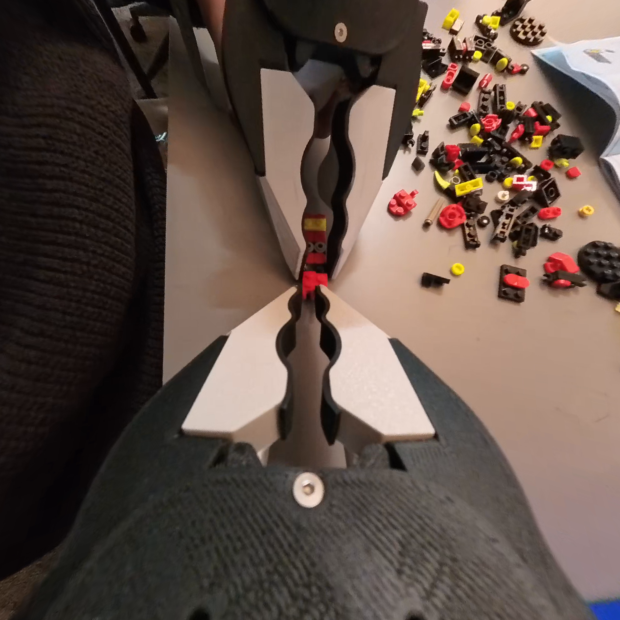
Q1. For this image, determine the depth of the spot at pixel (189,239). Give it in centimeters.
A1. About 18.2 cm.

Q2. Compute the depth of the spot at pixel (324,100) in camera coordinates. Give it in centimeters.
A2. It's roughly 14.5 cm from the lens.

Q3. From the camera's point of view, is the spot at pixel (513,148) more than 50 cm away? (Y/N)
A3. N

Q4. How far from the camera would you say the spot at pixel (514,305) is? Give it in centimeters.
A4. I'd estimate 17.9 cm.

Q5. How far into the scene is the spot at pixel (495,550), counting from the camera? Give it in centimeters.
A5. Roughly 4.3 cm from the viewpoint.

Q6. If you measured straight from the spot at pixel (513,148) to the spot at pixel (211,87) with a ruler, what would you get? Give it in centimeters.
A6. Roughly 24.7 cm.

